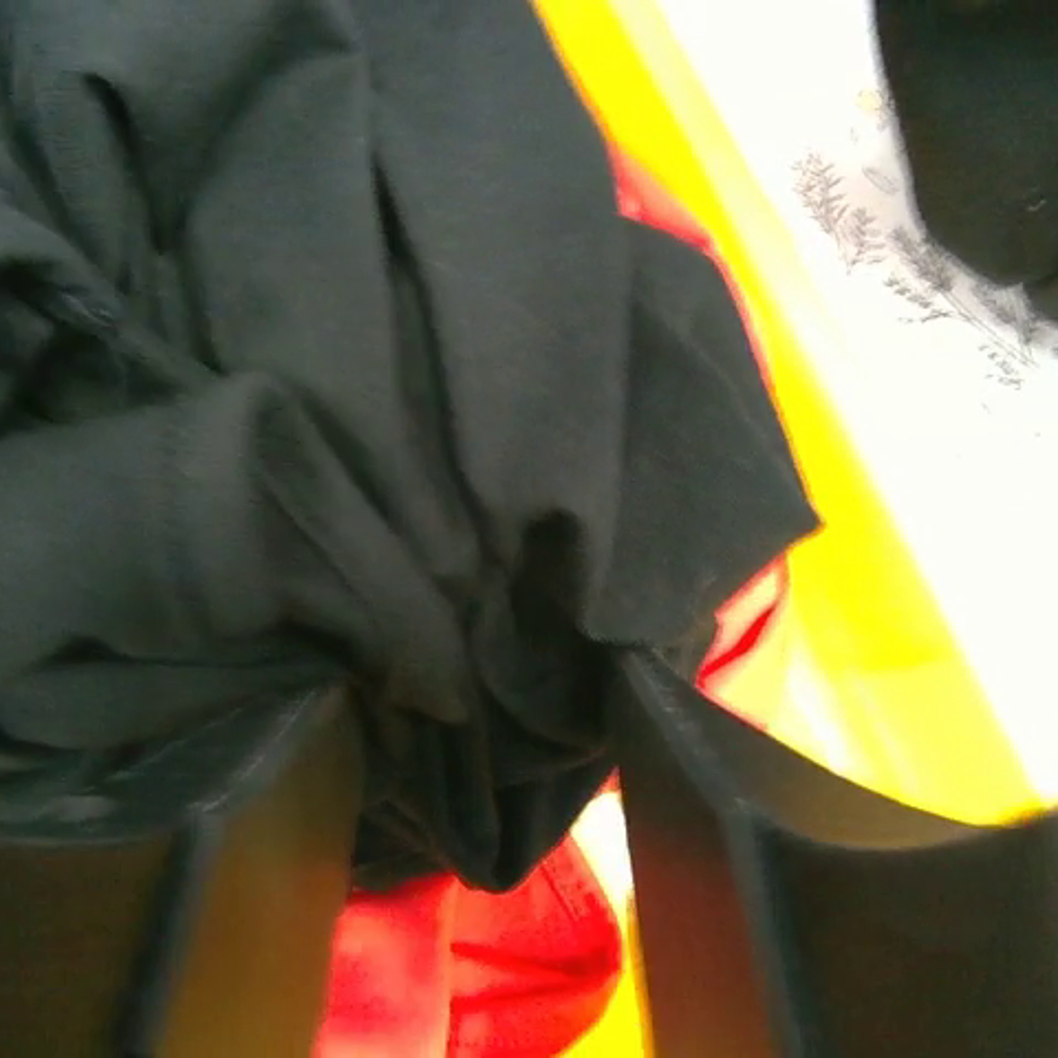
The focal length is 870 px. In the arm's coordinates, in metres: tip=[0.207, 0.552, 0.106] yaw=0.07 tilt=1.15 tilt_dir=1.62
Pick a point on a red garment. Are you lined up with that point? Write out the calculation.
Red garment: pixel (510, 1001)
Spot straight below the gripper: (486, 650)
Offset right in the image ≈ 0.007 m
Offset up in the image ≈ -0.070 m
Image right, in the arm's axes = (cos(yaw), sin(yaw)) = (cos(0.07), sin(0.07)) = (0.998, 0.070)
Image up, in the arm's axes = (-sin(yaw), cos(yaw)) = (-0.070, 0.998)
Move = offset right × image right + offset up × image up = 0.007 × (0.998, 0.070) + (-0.070) × (-0.070, 0.998) = (0.012, -0.069) m
New position = tip + move = (0.207, 0.552) + (0.012, -0.069) = (0.219, 0.483) m
Length of the move = √(0.012² + (-0.069)²) = 0.070 m
Lined up (within 0.02 m)? 0.070 ≥ 0.02, so no
